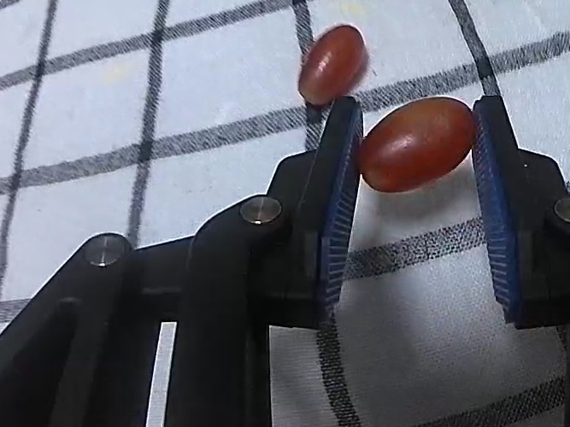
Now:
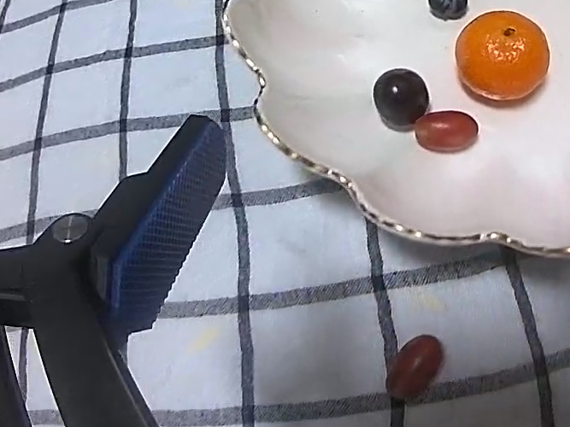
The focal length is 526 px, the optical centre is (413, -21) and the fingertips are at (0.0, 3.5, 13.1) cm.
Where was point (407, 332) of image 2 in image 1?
[323, 32]
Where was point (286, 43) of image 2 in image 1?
out of view
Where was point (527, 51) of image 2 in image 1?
out of view
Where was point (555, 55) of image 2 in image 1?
out of view
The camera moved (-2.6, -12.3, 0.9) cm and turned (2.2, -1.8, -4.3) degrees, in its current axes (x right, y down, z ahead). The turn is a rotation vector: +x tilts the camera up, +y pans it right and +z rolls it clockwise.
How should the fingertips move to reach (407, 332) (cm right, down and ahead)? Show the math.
Same point in image 1: (323, 32)
Lens distortion: too large to triangulate
Depth by eye ≈ 18.8 cm
Right of the camera ≈ -0.3 cm
Down from the camera ≈ 15.1 cm
Offset = (right, down, depth) − fingertips = (-0.3, 15.1, 18.8) − (0.0, 3.5, 13.1) = (-0.3, 11.6, 5.7) cm
Would the fingertips close on that exact spot? no
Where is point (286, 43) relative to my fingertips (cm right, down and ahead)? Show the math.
Same point in image 1: out of view, so can't triangulate
Depth by eye ≈ 25.6 cm
Right of the camera = (x − centre x) × depth / focal length = (286 − 413) × 25.6 / 526 = -6.2 cm
Down from the camera = (y − centre y) × depth / focal length = (43 − (-21)) × 25.6 / 526 = 3.1 cm
Offset = (right, down, depth) − fingertips = (-6.2, 3.1, 25.6) − (0.0, 3.5, 13.1) = (-6.2, -0.4, 12.5) cm
Would the fingertips close on that exact spot? no
